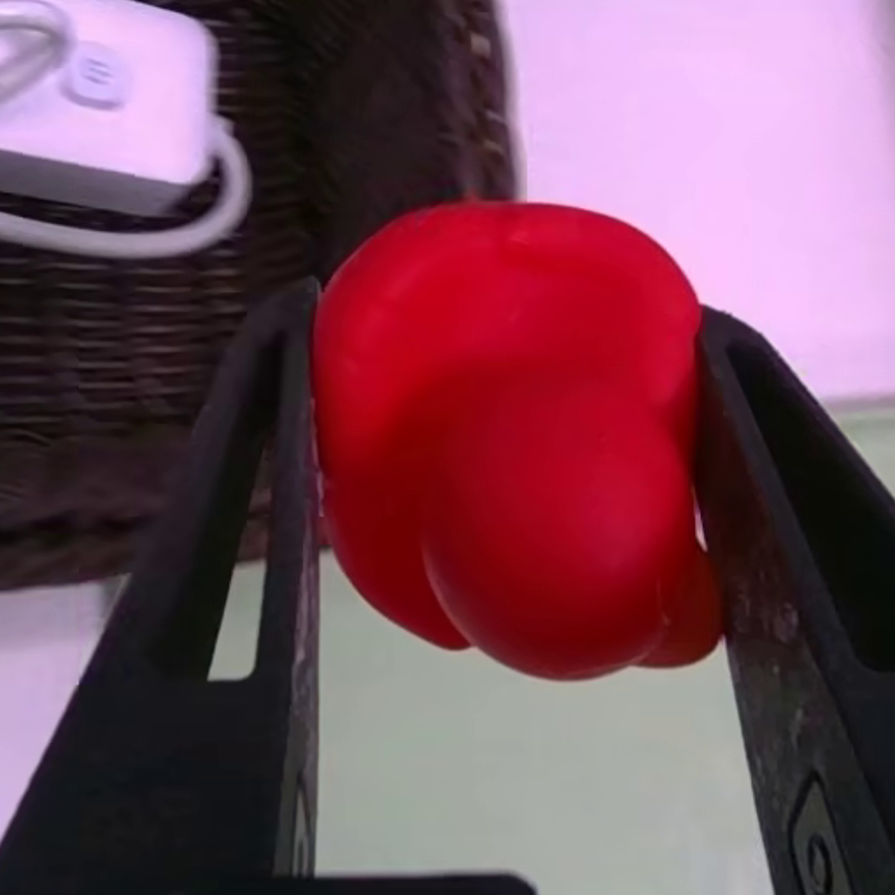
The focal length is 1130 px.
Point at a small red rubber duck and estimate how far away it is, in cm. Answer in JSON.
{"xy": [512, 312], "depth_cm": 10.8}
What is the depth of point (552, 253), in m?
0.109
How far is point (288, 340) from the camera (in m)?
0.111
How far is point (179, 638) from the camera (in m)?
0.080
